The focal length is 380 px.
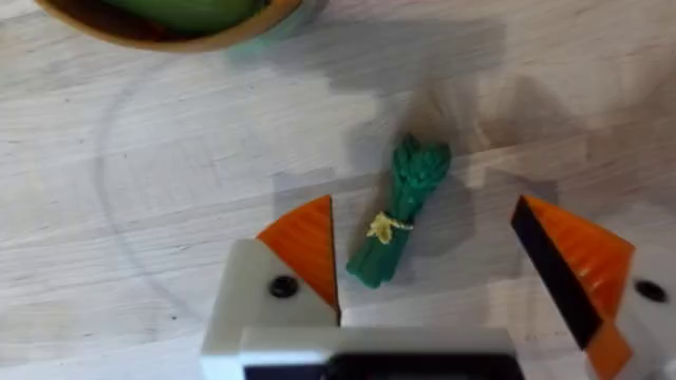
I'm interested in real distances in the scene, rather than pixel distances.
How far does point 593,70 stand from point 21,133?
0.360 metres

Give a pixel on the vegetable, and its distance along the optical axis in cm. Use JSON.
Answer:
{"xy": [398, 209], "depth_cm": 23.0}

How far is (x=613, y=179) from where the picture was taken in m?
0.242

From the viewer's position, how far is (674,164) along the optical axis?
9.40 inches

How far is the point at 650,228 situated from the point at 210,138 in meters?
0.289

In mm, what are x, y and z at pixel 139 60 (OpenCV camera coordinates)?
(-120, -82, 238)

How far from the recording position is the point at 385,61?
23.2 cm

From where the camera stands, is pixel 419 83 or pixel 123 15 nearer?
pixel 123 15

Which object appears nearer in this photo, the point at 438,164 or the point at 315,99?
the point at 438,164

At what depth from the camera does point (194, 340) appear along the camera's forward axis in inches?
11.02

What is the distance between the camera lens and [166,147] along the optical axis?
248 mm

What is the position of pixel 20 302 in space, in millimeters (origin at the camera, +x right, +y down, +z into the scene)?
(-227, 79, 278)

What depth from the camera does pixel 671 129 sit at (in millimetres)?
234

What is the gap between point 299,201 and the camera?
0.831ft

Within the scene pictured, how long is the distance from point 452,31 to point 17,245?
0.322 metres

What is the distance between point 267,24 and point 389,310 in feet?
0.659

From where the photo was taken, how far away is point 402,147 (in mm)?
228

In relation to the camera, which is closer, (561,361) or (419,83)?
(419,83)
